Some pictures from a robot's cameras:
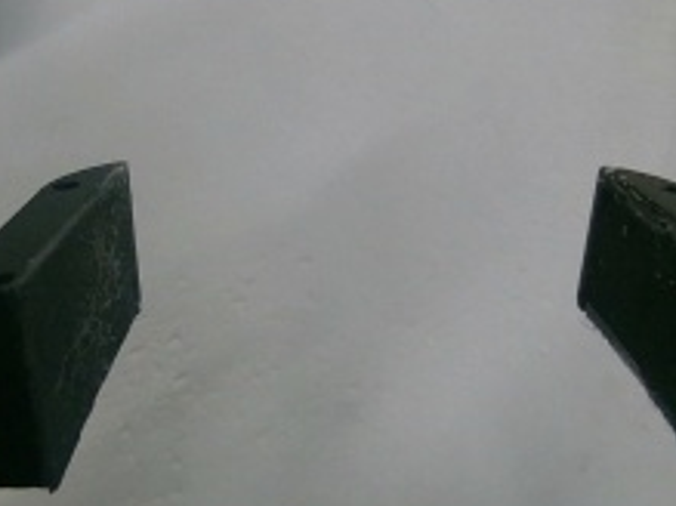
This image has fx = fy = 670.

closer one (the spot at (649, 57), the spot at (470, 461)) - the spot at (470, 461)
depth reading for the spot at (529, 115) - 7.8 inches
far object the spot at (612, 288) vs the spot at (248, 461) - the spot at (248, 461)
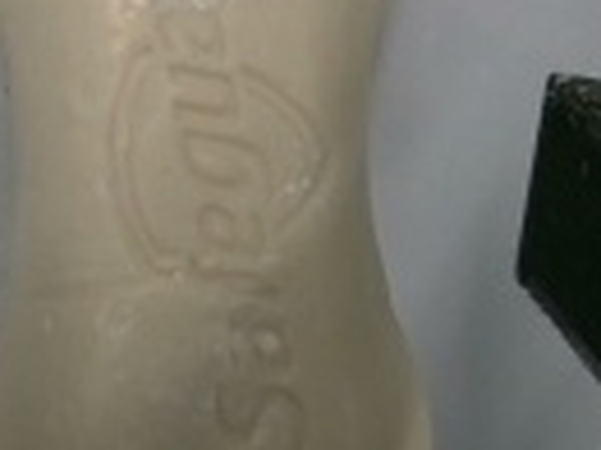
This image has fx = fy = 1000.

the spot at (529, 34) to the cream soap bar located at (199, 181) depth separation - 1.7 inches
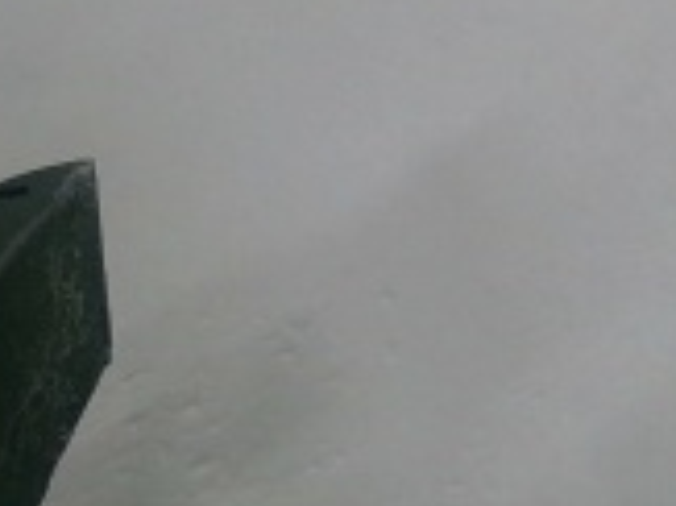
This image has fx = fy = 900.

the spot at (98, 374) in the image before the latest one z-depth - 4.0 inches
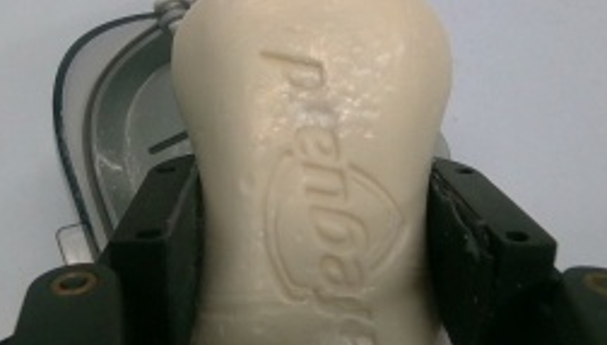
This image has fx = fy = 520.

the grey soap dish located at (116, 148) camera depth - 6.1 inches
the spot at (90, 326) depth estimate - 2.3 inches
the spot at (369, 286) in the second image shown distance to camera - 4.3 inches
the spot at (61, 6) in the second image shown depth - 4.0 inches
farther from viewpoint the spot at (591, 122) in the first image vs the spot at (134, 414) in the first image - the spot at (591, 122) in the first image
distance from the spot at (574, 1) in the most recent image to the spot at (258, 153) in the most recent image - 7.1 inches
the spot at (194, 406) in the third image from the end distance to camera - 3.9 inches
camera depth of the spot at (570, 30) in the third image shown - 7.2 inches
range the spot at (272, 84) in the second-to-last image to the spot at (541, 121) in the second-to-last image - 2.1 inches
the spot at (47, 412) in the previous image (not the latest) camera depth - 3.6 inches
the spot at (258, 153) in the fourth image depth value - 3.0 inches
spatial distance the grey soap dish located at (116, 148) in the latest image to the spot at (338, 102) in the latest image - 3.8 inches
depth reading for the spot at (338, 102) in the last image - 3.1 inches
